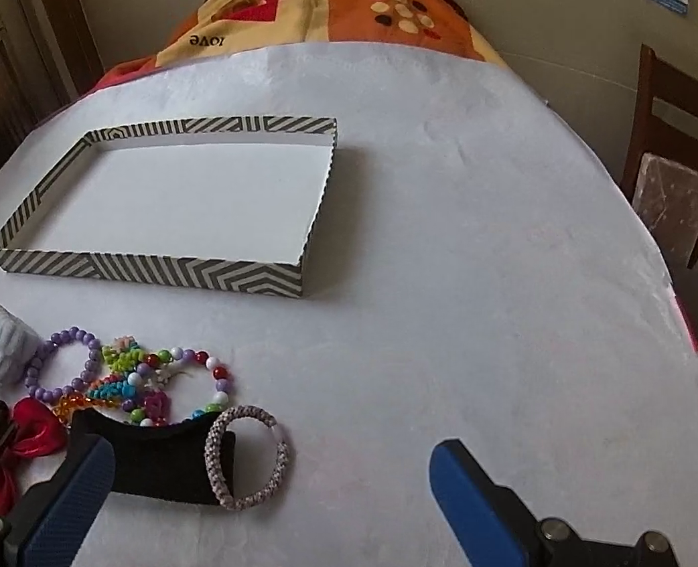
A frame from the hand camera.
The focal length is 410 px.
Question: Has the surface at <283, 75> got more than 300 mm of space between it and the camera?
Answer: yes

Question: Find out if the surface at <26, 561> is farther than 30 mm from the camera
Answer: yes

Question: How much distance separates the camera from the surface at <538, 45>?
Answer: Looks like 723 mm.

Question: Work out which of the surface at <345, 12> and the surface at <408, 409> is closer to the camera.
Answer: Pretty sure it's the surface at <408, 409>.

Question: The surface at <388, 71> — depth?
Answer: Maybe 493 mm.

